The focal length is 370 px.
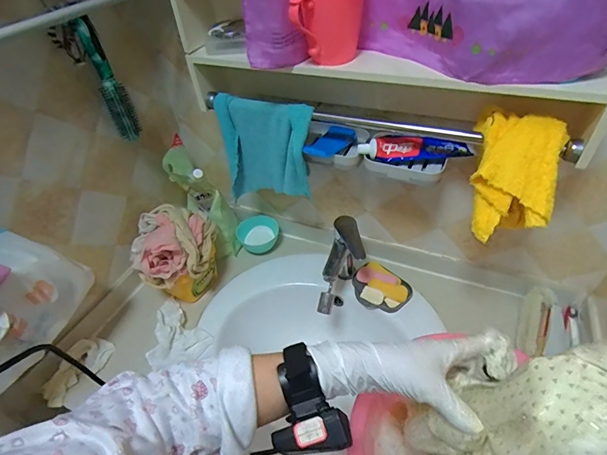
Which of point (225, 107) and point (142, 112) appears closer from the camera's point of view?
point (225, 107)

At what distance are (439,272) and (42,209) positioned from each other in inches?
30.33

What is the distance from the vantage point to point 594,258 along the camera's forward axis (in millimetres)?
646

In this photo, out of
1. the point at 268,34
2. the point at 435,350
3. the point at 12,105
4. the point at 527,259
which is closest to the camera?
the point at 435,350

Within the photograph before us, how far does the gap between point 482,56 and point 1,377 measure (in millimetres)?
757

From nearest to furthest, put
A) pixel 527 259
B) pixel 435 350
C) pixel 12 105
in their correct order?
pixel 435 350
pixel 12 105
pixel 527 259

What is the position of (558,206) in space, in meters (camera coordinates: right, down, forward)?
(0.427, -0.035, 0.619)

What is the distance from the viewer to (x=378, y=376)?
1.121 feet

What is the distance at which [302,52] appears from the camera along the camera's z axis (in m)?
0.52

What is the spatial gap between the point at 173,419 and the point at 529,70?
0.52 m

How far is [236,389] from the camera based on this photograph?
13.08 inches

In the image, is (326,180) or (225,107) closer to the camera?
(225,107)

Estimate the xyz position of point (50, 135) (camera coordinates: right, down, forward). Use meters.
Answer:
(-0.414, -0.151, 0.606)

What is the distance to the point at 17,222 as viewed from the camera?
0.59 meters

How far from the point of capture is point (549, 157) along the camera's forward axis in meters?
0.45

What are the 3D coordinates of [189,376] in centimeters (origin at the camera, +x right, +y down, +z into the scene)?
(-10.5, 13.8, 34.2)

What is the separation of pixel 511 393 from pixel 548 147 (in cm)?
30.7

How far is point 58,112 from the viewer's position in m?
0.61

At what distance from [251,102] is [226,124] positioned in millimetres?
62

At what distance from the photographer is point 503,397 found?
30.0 centimetres

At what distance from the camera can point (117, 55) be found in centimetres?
62.9

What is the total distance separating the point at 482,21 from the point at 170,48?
22.28 inches

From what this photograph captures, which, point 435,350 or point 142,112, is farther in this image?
point 142,112
